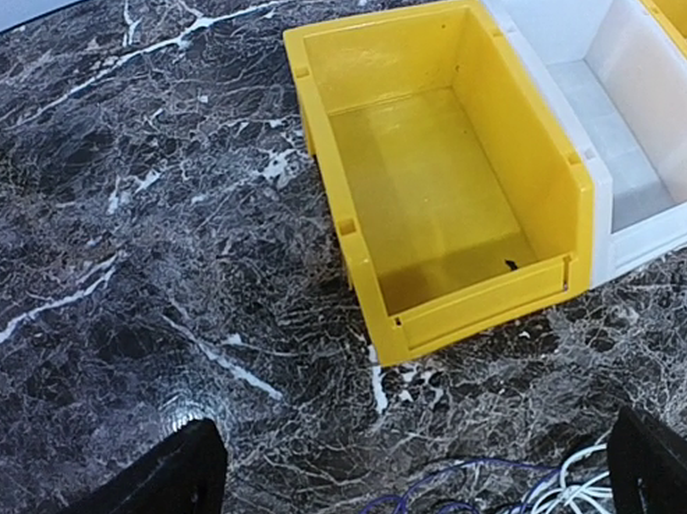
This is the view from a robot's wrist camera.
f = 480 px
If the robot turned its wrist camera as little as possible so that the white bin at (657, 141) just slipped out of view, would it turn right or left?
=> Left.
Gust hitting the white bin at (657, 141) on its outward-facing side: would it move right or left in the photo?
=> Left.
